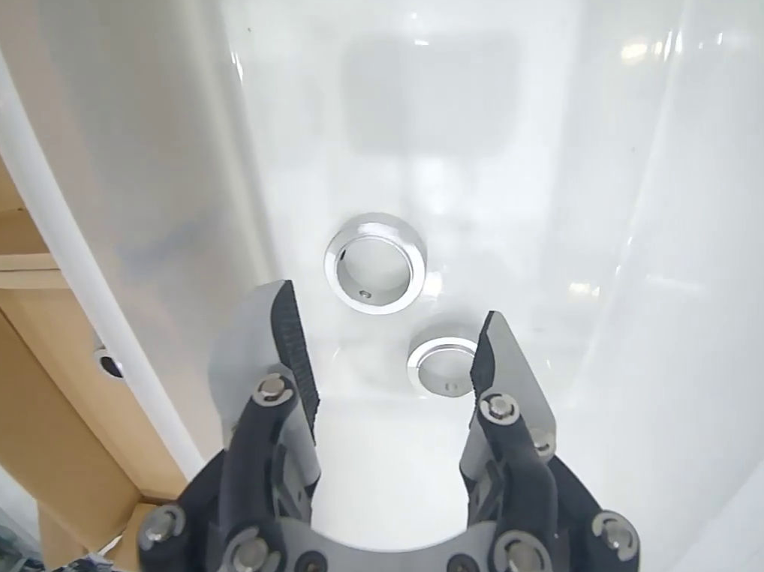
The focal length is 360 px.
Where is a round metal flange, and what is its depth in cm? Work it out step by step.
Position in the image: (377, 256)
Edge pixels: (324, 263), (425, 263)
Apparent size = 425 - 324 = 101 px
True size: about 5.0 cm
Distance from the camera = focal length * true size / apparent size = 360 * 5.0 / 101 = 17.8 cm
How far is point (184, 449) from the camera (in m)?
0.135
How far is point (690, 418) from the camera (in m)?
0.212
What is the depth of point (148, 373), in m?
0.115
